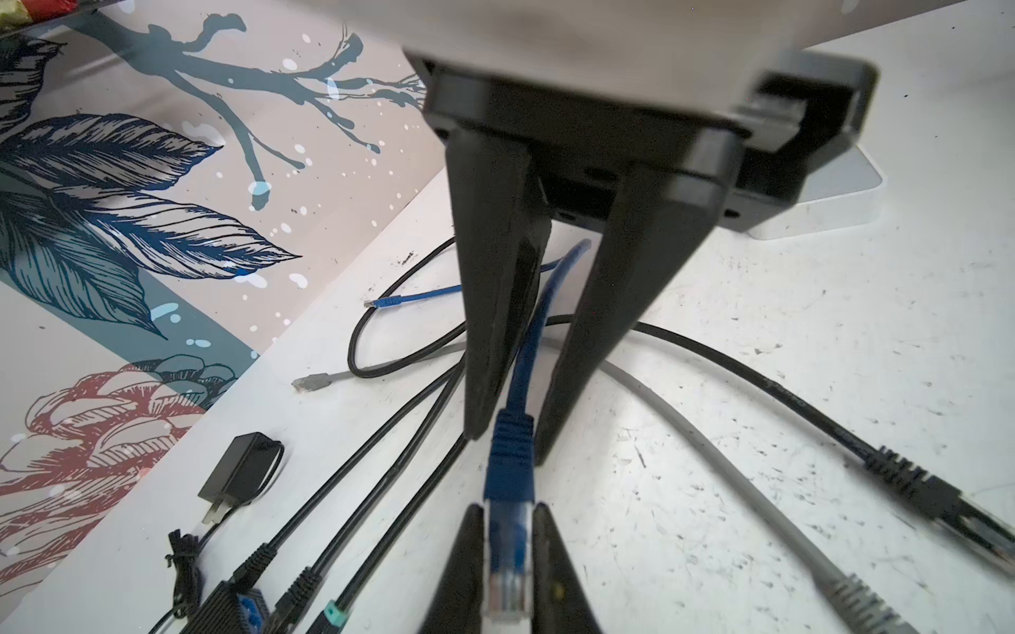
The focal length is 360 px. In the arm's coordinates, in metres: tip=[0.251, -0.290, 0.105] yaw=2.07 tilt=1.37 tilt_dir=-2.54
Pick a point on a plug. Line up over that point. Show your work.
Plug: at (508, 553)
Spot straight below the gripper: (502, 515)
Error right in the picture: about 0.005 m
Error up in the picture: about -0.010 m
Picture right, in the arm's axes = (cos(yaw), sin(yaw)) = (cos(2.07), sin(2.07)) = (-0.479, 0.878)
Picture up, in the arm's axes = (-sin(yaw), cos(yaw)) = (-0.878, -0.479)
Move = error right * picture right + error up * picture up = 0.005 * (-0.479, 0.878) + (-0.010) * (-0.878, -0.479) = (0.006, 0.009) m
Goal = tip + move = (0.251, -0.290) + (0.006, 0.009) = (0.257, -0.281) m
Length of the move = sqrt(0.006^2 + 0.009^2) = 0.011 m
Already lined up (within 0.02 m)? 0.011 < 0.02, so yes
